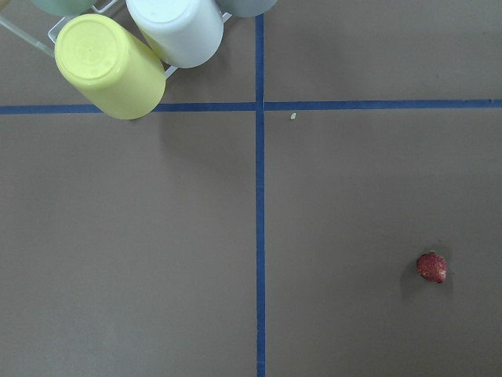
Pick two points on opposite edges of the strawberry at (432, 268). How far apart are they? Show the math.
True size ≈ 2.9 cm
Edge pixels: (426, 278), (440, 256)
Apparent size = √((440 − 426)² + (278 − 256)²) = 26 px
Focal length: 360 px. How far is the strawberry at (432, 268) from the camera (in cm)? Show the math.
Depth = focal length × true size ÷ apparent size = 360 × 2.9 ÷ 26 = 40.2 cm
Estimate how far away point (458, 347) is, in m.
0.42
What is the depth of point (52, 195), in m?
0.43
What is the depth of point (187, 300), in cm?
42.7
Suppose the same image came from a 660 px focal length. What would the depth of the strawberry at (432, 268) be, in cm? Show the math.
Depth = focal length × true size ÷ apparent size = 660 × 2.9 ÷ 26 = 73.6 cm
